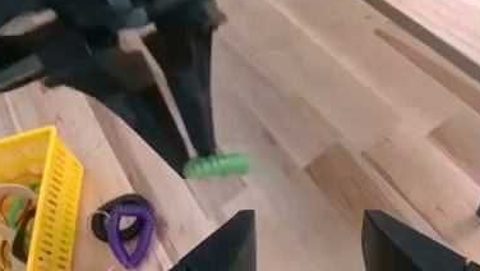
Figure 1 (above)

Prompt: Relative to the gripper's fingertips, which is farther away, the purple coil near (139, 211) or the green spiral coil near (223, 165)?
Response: The purple coil

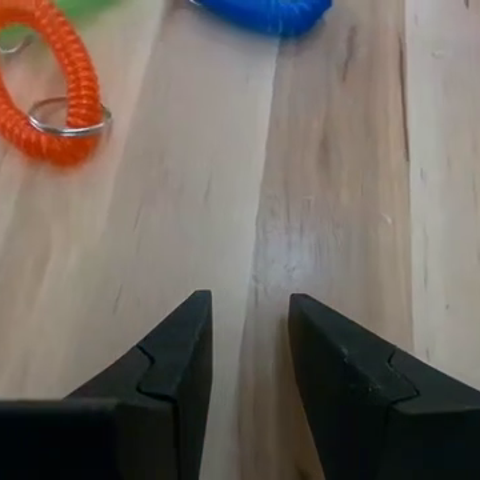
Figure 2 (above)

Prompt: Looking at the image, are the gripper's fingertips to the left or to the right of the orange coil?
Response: Right

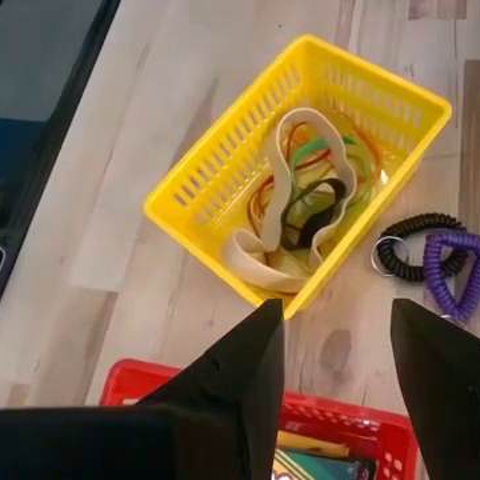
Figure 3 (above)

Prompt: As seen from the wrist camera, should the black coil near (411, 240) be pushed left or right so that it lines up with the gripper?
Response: Left

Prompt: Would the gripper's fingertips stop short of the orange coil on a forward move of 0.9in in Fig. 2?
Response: Yes

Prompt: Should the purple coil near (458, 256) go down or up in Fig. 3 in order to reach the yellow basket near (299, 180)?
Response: Up

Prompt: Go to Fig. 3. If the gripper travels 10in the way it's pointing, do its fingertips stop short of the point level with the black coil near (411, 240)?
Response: No

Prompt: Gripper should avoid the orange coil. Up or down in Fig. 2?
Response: Down

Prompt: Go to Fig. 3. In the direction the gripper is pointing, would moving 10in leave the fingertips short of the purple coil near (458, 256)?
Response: No

